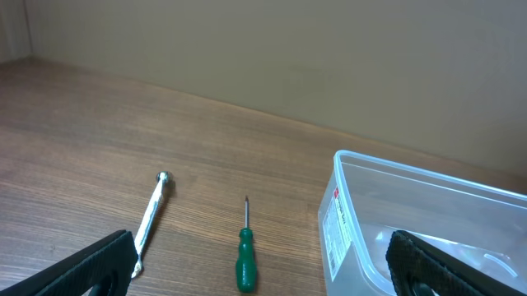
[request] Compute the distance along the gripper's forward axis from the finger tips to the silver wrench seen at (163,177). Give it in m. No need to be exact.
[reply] 0.21 m forward.
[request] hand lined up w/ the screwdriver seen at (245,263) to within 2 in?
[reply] no
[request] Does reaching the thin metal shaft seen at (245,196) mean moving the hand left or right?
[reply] Left.
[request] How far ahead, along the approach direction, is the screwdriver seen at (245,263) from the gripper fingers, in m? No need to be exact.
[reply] Around 0.11 m forward.
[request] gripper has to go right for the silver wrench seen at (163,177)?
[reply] no
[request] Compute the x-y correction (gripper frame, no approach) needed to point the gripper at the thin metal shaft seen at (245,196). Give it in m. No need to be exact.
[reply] It's 0.03 m left and 0.15 m down in the gripper's frame.
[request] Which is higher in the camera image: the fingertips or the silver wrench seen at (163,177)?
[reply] In the camera image, the silver wrench seen at (163,177) appears higher than the fingertips.
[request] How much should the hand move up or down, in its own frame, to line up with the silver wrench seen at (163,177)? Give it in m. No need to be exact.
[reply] The gripper's vertical error to the silver wrench seen at (163,177), expressed in its own frame, is 0.11 m down.
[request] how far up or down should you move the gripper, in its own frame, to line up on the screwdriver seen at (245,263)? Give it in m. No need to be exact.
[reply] For the arm to point straight at the screwdriver seen at (245,263), its up/down shift in the gripper frame is 0.14 m down.
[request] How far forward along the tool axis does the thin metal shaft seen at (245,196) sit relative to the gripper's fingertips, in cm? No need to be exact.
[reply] About 23 cm.
